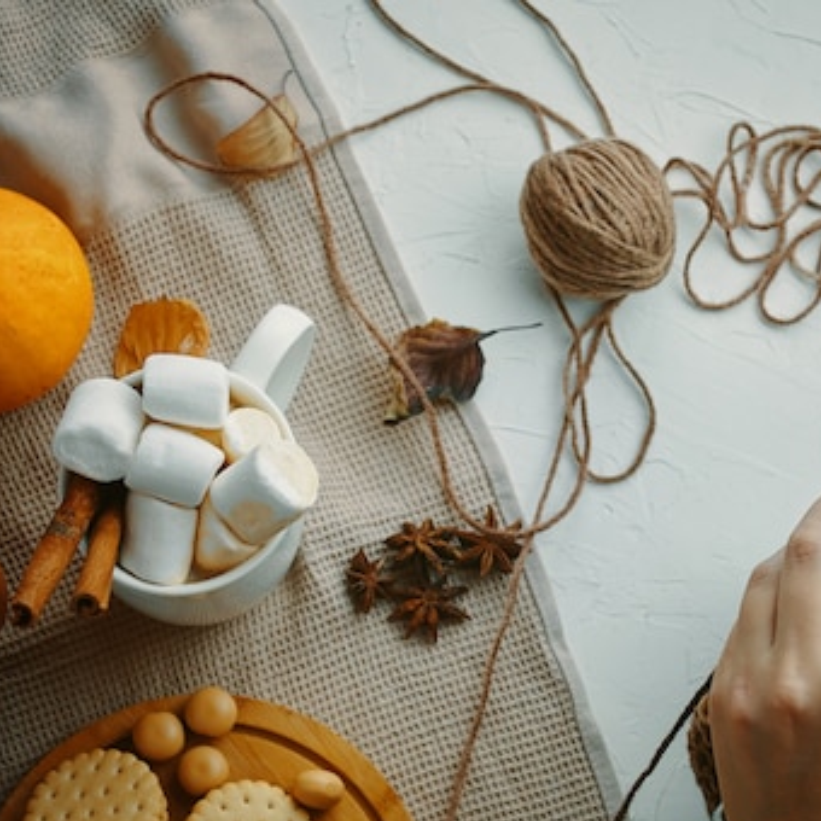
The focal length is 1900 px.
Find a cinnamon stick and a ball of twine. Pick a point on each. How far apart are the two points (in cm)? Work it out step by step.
Cinnamon stick: pixel (54, 549), depth: about 67.0 cm
Ball of twine: pixel (597, 220), depth: about 76.7 cm
Offset across the image: about 23.5 cm
Depth offset = 76.7 - 67.0 = 9.7 cm
Total distance = sqrt(offset across the image^2 + depth offset^2) = sqrt(23.5^2 + 9.7^2) = 25.4 cm
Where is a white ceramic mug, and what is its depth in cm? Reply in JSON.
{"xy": [276, 556], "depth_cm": 71.2}
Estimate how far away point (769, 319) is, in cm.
81.3
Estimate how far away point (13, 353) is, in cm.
72.3
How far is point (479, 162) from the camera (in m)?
0.820
